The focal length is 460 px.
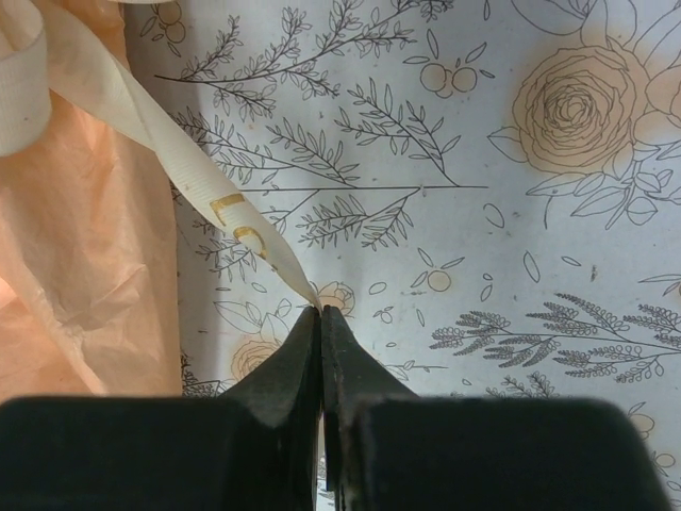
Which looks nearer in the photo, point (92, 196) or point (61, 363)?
point (92, 196)

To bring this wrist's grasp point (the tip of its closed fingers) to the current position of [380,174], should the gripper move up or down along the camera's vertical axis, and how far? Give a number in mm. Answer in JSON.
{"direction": "up", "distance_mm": 51}

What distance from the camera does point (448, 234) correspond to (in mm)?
180

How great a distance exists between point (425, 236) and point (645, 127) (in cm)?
8.0

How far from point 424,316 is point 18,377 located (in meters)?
0.177

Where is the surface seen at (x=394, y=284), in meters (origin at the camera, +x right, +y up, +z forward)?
(0.022, -0.012, 0.193)

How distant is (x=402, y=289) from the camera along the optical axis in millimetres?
192

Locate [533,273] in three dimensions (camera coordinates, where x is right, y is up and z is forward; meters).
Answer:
(0.073, -0.007, 0.177)

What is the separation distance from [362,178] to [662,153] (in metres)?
0.101

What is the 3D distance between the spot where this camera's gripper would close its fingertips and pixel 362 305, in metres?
0.053

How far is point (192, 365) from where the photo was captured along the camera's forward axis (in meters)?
0.237

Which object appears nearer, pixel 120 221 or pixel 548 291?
pixel 120 221

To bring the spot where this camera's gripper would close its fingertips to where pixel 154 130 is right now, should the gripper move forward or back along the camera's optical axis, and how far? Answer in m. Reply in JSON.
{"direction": "back", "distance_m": 0.024}

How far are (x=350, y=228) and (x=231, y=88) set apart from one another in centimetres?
7.3

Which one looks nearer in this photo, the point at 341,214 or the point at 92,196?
the point at 92,196

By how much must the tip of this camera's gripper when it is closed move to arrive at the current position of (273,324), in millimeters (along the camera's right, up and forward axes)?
(-25, -12, 66)

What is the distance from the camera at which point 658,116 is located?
150mm

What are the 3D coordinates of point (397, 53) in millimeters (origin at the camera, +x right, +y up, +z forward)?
(20, 70, 162)

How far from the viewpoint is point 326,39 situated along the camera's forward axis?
16.6 cm

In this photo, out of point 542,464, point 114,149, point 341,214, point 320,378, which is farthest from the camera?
point 341,214

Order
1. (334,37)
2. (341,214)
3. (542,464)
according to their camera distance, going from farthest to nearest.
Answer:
1. (341,214)
2. (334,37)
3. (542,464)

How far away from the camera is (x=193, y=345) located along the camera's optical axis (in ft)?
0.762

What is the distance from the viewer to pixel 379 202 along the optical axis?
18.2 cm

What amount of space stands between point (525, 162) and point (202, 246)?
139mm

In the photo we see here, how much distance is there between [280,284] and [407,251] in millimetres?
59

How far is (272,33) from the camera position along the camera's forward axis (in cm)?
17.0

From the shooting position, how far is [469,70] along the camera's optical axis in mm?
158
